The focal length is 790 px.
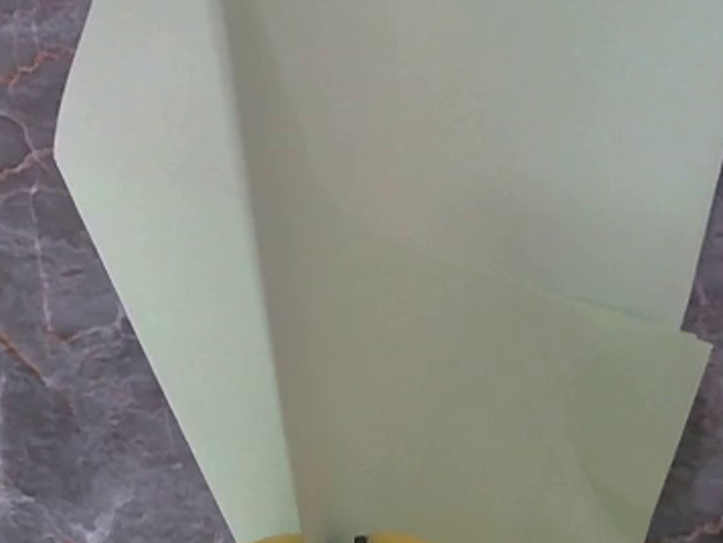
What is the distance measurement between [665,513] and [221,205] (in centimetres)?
7.2

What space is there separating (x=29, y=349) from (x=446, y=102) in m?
0.07

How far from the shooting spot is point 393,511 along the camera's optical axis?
0.10 m

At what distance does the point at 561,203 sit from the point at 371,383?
0.113 ft

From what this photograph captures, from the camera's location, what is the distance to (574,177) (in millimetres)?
102

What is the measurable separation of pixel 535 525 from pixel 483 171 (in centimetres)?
4.6

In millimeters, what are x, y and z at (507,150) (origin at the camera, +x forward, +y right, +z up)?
(105, 19, 16)

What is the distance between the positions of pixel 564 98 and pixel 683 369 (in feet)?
0.12

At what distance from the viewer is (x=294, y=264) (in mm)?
111

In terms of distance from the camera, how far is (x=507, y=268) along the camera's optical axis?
10.3cm

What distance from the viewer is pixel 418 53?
0.11 metres

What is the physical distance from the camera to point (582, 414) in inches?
3.92

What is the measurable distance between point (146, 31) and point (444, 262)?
0.193ft

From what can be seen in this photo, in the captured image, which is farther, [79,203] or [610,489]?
[79,203]

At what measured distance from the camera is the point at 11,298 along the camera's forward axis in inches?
4.85

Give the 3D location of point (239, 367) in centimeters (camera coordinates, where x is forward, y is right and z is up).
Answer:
(11.2, -1.7, -1.4)

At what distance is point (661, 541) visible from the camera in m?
0.10

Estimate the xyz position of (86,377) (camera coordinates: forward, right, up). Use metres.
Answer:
(0.119, -0.042, -0.016)

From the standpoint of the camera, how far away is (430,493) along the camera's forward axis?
10.3 cm
